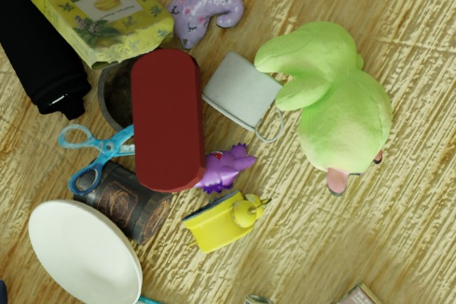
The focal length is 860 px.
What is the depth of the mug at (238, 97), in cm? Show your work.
Edges: (208, 80), (283, 132)
Real size across the line of sight ≈ 11.3 cm
Size in pixels = √((283 - 208)² + (132 - 80)²) = 91 px
Distance from the camera = focal length · real size / size in pixels = 860 · 11.3 / 91 = 106.8 cm
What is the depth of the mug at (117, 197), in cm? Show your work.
Edges: (102, 171), (166, 218)
Real size across the line of sight ≈ 10.6 cm
Size in pixels = √((166 - 102)² + (218 - 171)²) = 79 px
Distance from the camera = focal length · real size / size in pixels = 860 · 10.6 / 79 = 115.4 cm
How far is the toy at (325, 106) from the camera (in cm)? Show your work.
Edges: (283, 34), (365, 172)
Real size across the line of sight ≈ 18.7 cm
Size in pixels = √((365 - 283)² + (172 - 34)²) = 161 px
Distance from the camera = focal length · real size / size in pixels = 860 · 18.7 / 161 = 99.9 cm
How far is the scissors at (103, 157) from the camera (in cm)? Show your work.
Edges: (58, 144), (134, 144)
Real size across the line of sight ≈ 9.7 cm
Size in pixels = 134 - 58 = 76 px
Distance from the camera = focal length · real size / size in pixels = 860 · 9.7 / 76 = 109.8 cm
